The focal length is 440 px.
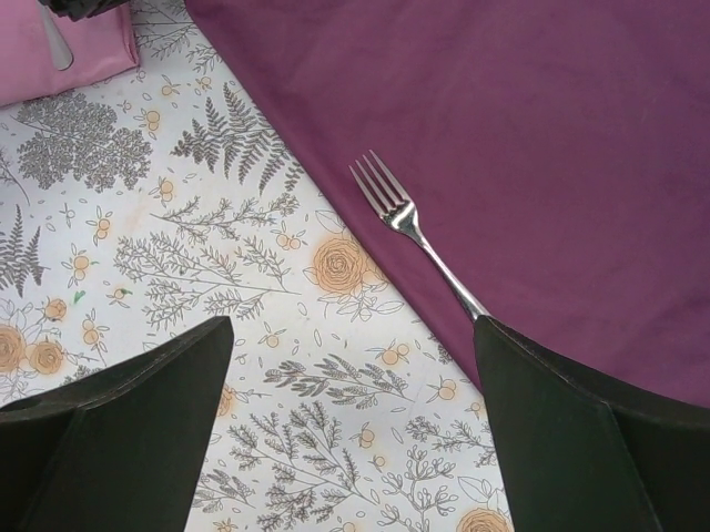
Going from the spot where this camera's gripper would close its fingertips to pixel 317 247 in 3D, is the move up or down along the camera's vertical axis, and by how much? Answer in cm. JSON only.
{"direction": "up", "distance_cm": 3.7}

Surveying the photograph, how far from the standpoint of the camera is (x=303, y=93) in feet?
1.092

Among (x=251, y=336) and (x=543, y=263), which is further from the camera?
(x=251, y=336)

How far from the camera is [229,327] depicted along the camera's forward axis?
146 millimetres

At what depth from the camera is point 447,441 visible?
312mm

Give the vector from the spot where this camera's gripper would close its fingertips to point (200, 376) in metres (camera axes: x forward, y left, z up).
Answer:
(-0.030, 0.041, -0.010)

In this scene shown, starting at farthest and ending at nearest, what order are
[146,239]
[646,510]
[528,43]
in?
1. [146,239]
2. [528,43]
3. [646,510]

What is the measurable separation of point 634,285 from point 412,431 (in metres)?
0.187

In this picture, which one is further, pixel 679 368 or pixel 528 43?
pixel 528 43

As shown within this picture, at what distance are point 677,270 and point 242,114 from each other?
0.338 metres

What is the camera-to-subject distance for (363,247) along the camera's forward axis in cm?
32.3

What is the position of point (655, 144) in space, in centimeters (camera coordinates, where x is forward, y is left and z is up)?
(30.2, -21.0, 8.9)

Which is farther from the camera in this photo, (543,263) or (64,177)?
(64,177)

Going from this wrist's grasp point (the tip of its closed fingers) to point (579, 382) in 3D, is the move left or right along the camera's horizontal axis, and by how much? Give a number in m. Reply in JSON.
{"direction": "right", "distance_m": 0.047}

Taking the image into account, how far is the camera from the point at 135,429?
8.5 centimetres

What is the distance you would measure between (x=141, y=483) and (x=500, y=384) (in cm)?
9.1

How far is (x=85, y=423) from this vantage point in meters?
0.070

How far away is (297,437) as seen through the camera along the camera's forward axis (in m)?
0.325

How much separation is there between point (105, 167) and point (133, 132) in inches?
1.46

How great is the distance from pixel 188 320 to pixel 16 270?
0.158 meters

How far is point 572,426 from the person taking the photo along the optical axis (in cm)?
8.1

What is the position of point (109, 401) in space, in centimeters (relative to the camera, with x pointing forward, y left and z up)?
(7.7, 4.4, -2.3)

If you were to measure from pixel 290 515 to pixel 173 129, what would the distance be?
0.314 metres

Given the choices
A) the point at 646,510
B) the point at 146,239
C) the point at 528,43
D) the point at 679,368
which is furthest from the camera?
the point at 146,239

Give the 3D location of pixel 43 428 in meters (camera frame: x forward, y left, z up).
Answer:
(0.061, 0.044, -0.022)

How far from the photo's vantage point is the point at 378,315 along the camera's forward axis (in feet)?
1.057

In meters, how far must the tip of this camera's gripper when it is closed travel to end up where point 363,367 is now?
0.180
